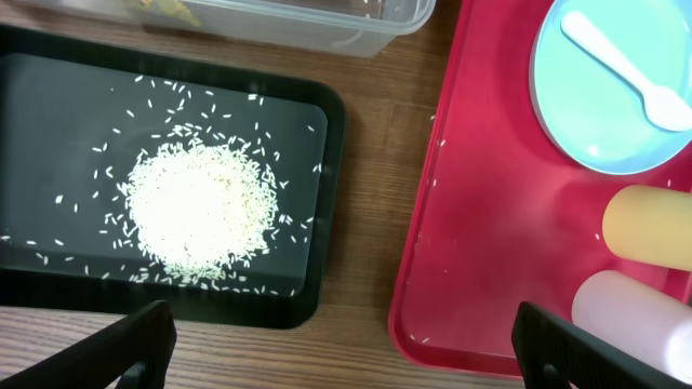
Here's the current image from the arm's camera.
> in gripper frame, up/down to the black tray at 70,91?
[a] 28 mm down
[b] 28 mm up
[b] 28 mm up
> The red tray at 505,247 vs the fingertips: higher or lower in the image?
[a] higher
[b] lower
[a] higher
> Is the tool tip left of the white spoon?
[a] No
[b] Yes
[b] Yes
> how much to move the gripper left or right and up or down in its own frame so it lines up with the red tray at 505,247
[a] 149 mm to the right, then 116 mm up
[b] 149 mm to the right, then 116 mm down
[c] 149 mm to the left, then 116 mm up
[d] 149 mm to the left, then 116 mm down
[b] 149 mm to the right, then 116 mm down
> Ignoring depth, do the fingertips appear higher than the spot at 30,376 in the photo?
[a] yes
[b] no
[a] yes
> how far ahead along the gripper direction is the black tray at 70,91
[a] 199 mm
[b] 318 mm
[a] 199 mm
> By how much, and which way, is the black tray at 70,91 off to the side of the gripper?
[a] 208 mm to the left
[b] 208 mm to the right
[a] 208 mm to the left
